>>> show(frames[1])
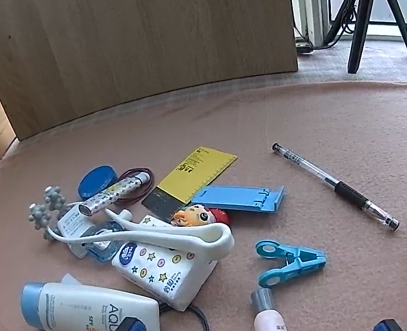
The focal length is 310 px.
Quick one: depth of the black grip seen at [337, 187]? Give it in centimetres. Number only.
24.8

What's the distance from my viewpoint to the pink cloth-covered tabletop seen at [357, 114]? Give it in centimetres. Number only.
32.4

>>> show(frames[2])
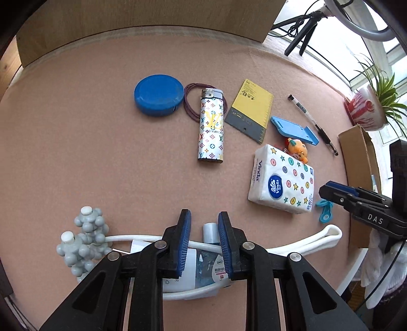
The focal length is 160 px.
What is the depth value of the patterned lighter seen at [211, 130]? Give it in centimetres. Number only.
13.8

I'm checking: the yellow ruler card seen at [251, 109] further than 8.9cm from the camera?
Yes

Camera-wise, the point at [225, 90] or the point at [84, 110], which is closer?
point at [84, 110]

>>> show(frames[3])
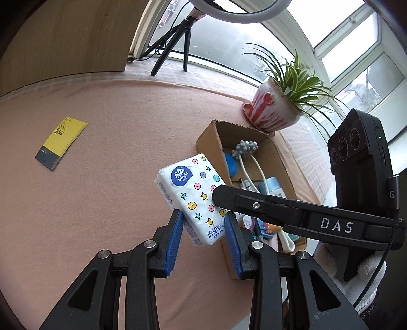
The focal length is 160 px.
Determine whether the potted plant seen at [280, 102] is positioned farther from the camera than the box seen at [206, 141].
Yes

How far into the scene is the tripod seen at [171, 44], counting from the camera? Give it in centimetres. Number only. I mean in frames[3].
29.4

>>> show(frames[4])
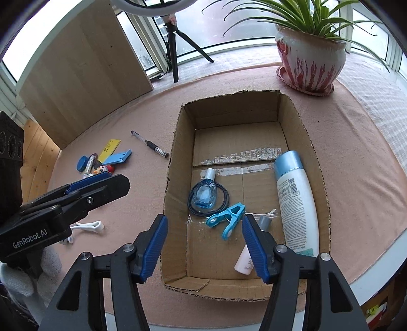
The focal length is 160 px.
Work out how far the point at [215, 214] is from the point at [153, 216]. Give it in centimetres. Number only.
10.7

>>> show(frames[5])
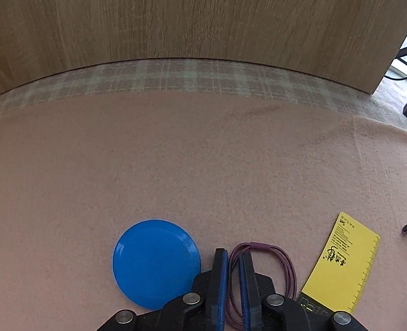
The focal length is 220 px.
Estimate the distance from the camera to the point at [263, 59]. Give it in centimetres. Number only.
20.5

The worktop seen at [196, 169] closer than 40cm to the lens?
Yes

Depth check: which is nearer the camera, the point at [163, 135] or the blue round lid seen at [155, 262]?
blue round lid seen at [155, 262]

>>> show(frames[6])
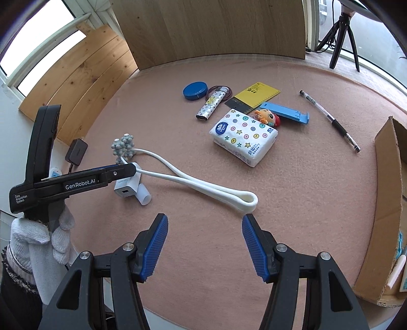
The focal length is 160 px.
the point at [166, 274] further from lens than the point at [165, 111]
No

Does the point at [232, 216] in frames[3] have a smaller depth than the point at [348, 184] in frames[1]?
Yes

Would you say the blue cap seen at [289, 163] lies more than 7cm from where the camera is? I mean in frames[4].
Yes

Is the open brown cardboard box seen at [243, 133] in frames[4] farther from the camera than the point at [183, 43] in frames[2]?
Yes

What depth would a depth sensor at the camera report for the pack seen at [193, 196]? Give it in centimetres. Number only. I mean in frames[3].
12.3

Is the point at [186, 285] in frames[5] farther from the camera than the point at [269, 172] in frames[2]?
No

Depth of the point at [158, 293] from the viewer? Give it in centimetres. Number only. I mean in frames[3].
14.7

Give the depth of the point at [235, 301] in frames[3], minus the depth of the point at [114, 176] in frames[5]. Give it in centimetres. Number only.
4.3

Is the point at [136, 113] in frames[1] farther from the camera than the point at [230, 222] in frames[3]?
Yes

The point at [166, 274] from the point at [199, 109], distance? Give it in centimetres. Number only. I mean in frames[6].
26.6

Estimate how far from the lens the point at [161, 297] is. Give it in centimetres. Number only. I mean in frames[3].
14.6

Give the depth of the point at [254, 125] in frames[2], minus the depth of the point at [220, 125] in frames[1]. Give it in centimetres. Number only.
-20.2

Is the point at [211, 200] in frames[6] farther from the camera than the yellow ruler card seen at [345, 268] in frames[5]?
Yes

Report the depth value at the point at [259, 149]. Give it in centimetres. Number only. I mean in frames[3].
35.6

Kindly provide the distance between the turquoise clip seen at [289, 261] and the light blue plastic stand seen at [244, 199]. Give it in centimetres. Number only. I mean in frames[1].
6.8

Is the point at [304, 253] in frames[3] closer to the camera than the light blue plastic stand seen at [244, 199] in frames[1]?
Yes

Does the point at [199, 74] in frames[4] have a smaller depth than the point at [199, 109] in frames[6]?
No

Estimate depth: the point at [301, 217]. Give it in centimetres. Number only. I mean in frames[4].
13.6

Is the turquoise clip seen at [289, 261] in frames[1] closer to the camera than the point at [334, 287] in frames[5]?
No

